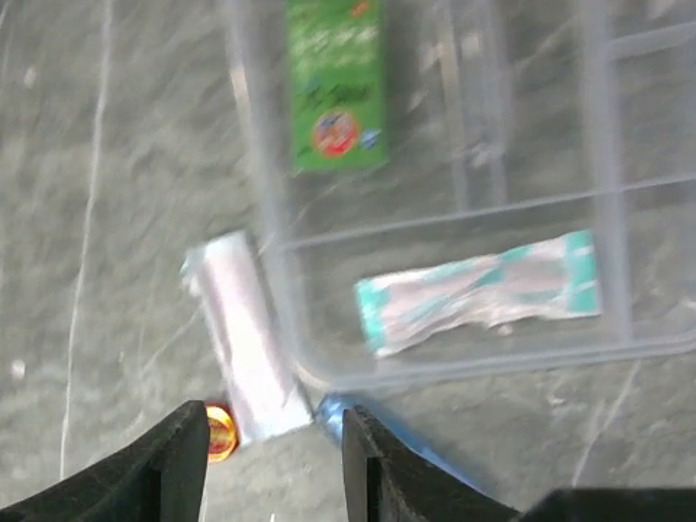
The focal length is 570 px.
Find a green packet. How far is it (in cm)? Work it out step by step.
Position in the image: (335, 35)
Edges: (292, 86), (383, 83)
Apparent size = sqrt((383 - 292)^2 + (86 - 83)^2) = 91 px
True size: about 3.2 cm
Depth = focal length * true size / apparent size = 570 * 3.2 / 91 = 20.0 cm
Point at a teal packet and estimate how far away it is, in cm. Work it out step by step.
Position in the image: (541, 279)
Edges: (361, 318), (596, 271)
Apparent size = sqrt((596 - 361)^2 + (318 - 271)^2) = 240 px
True size: about 8.7 cm
Depth = focal length * true size / apparent size = 570 * 8.7 / 240 = 20.7 cm
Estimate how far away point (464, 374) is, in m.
0.23
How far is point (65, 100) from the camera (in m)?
0.24
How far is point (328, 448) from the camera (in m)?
0.25
